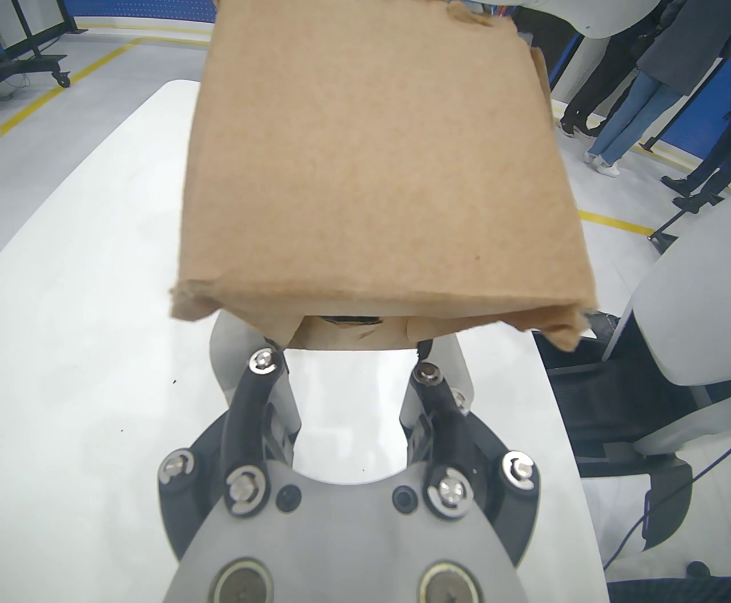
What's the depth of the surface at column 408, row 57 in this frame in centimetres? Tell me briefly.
That's 5.6 centimetres.
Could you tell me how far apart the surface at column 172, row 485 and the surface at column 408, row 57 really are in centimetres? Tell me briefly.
Just about 11.5 centimetres.
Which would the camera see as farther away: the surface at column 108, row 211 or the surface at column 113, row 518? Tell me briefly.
the surface at column 108, row 211
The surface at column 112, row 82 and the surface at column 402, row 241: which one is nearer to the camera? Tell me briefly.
The nearer one is the surface at column 402, row 241.
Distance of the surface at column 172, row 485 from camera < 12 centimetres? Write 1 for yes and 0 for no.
1
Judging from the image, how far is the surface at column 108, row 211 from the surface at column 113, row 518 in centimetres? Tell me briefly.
Roughly 30.8 centimetres.
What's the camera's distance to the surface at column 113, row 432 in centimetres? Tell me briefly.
Around 19.1 centimetres.
